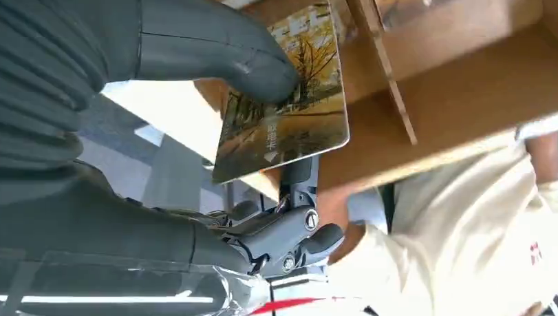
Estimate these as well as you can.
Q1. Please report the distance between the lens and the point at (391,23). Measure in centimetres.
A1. ~18.5 cm

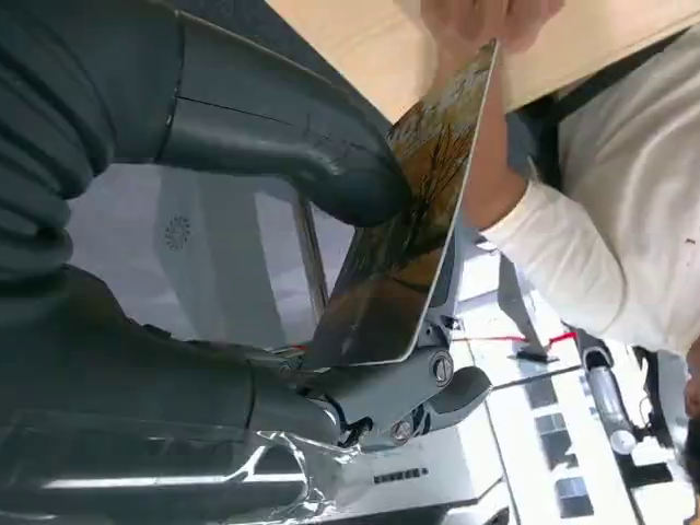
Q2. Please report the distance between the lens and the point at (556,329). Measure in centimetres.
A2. ~353.2 cm

